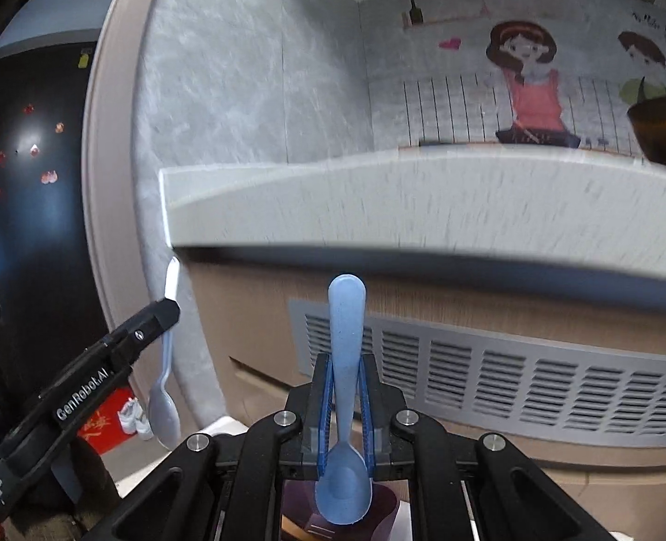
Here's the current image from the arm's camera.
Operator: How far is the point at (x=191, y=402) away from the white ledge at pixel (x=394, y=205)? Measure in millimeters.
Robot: Somewhere around 396 millimeters.
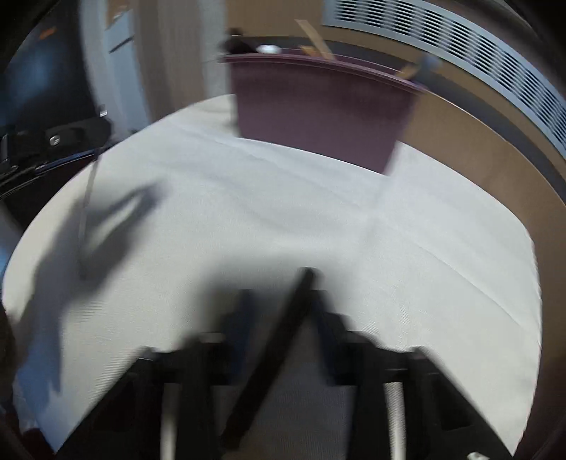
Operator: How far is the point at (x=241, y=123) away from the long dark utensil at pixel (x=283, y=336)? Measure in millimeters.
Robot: Somewhere around 218 millimeters.
